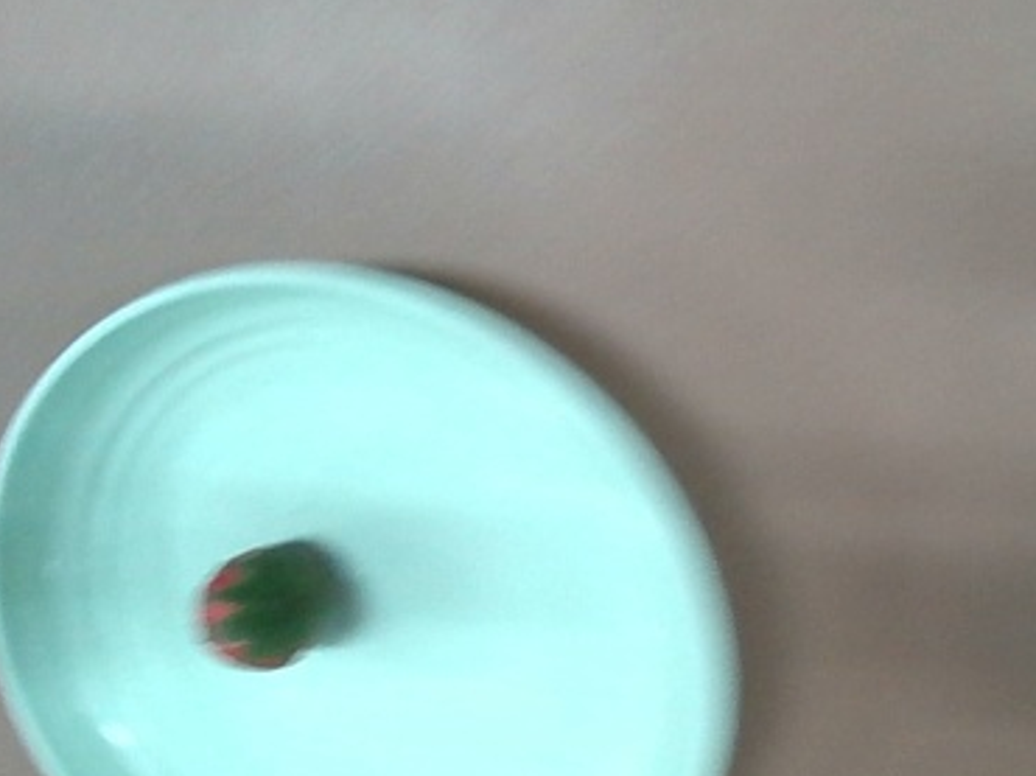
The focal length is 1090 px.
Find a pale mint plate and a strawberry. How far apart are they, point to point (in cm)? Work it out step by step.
Pale mint plate: at (533, 656), depth ≈ 28.3 cm
Strawberry: at (273, 600), depth ≈ 26.8 cm
Difference in the image plane ≈ 6.5 cm
Depth difference = 28.3 - 26.8 = 1.5 cm
Straight-line distance = sqrt(difference in the image plane^2 + depth difference^2) = sqrt(6.5^2 + 1.5^2) = 6.7 cm
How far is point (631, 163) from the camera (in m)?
0.247
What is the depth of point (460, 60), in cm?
24.6
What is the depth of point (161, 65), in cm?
25.9
